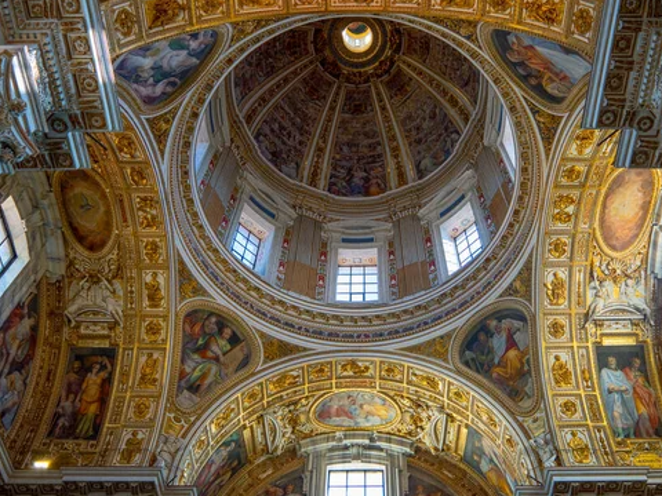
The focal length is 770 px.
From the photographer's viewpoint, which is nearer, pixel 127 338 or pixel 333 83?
pixel 127 338

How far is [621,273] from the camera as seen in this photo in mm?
17283

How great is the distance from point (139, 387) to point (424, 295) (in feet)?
23.1

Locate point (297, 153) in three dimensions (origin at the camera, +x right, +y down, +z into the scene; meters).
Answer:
(-1.09, -3.07, 25.18)

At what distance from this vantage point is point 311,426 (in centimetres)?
1965

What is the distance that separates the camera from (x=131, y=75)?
1525 cm

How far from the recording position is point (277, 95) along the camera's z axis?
2555 cm

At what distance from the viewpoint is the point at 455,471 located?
19.3 m

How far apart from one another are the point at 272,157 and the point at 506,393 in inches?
433

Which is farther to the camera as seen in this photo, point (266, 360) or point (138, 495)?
point (266, 360)

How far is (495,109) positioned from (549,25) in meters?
8.68

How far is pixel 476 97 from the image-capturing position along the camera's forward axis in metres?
22.8

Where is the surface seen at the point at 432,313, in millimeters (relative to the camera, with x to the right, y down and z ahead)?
(2452, 1584, 18604)

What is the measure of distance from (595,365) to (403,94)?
12672 millimetres

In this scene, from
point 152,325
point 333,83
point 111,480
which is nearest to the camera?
point 111,480

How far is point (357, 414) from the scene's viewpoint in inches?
769

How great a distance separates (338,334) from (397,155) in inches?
339

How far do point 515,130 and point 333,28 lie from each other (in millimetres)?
11095

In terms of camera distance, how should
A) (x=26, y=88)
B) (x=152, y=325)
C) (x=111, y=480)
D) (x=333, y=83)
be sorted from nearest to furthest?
(x=26, y=88) → (x=111, y=480) → (x=152, y=325) → (x=333, y=83)

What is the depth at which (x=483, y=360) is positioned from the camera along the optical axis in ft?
58.7

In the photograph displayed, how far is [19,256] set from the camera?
16.5m

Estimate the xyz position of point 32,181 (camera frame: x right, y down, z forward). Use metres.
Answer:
(-6.29, -1.41, 16.53)
